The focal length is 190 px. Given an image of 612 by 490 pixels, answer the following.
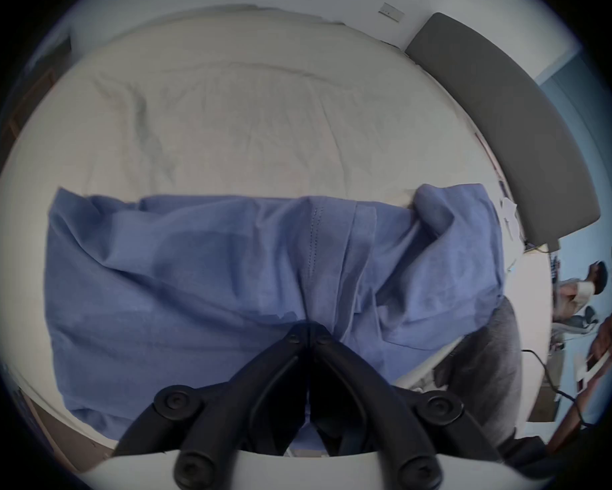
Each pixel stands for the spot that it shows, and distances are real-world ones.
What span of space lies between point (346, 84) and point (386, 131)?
0.363 feet

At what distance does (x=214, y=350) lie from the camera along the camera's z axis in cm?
9.3

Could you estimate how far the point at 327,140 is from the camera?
164 mm

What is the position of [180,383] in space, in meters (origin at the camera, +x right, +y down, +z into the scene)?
(-0.082, 0.088, 0.083)

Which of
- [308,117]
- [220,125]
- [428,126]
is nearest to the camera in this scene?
[220,125]

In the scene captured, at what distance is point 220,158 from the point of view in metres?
0.130

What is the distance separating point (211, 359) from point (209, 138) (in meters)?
0.163

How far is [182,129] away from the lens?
0.402 feet

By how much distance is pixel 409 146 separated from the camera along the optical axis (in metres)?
0.215

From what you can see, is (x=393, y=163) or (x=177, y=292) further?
(x=393, y=163)

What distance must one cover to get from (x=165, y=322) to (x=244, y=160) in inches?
5.03

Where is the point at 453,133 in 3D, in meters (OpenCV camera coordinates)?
(0.382, -0.294, 0.338)

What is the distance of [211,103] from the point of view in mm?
138

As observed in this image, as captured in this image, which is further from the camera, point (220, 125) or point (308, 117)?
point (308, 117)

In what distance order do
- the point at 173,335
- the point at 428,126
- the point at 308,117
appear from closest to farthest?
the point at 173,335
the point at 308,117
the point at 428,126

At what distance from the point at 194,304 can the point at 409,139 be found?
312 millimetres

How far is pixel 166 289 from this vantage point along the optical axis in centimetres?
9.2

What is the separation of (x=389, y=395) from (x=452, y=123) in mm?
679

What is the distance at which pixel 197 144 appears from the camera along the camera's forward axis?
0.125 metres

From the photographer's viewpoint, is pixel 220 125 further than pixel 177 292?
Yes

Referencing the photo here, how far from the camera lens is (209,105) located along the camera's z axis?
13.7 centimetres

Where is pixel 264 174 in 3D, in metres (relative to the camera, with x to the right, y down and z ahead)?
(-0.032, -0.054, 0.139)

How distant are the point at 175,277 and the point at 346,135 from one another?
0.646 feet
